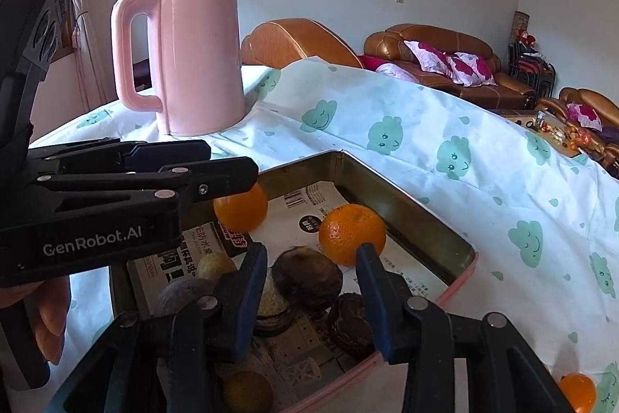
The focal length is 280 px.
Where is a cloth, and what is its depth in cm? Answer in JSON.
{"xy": [536, 263], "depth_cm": 18.1}
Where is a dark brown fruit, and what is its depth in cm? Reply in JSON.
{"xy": [309, 280], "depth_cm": 10.8}
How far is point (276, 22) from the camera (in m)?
1.281
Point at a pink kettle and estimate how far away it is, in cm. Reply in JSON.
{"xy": [192, 24], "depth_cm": 27.3}
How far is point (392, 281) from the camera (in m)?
0.085
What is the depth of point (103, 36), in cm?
149.3
